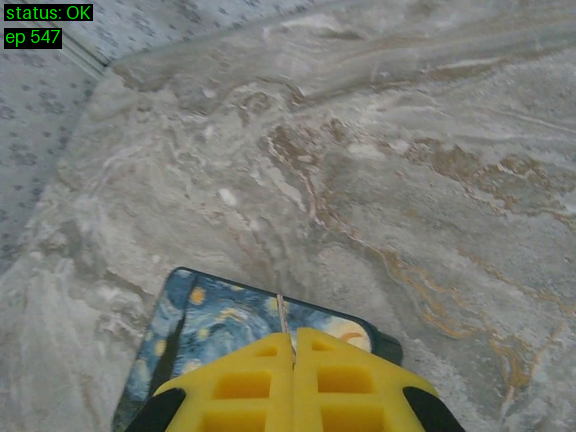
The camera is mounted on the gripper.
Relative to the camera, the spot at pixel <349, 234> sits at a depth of 30 cm.
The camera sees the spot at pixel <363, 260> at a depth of 28 cm.
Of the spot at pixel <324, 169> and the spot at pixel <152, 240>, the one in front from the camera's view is the spot at pixel <324, 169>.
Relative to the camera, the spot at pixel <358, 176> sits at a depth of 32 cm.
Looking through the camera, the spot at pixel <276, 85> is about 42 cm away.
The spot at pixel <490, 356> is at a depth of 22 cm.
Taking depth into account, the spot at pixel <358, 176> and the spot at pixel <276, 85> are 18 cm apart.
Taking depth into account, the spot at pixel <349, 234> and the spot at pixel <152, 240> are 25 cm apart.
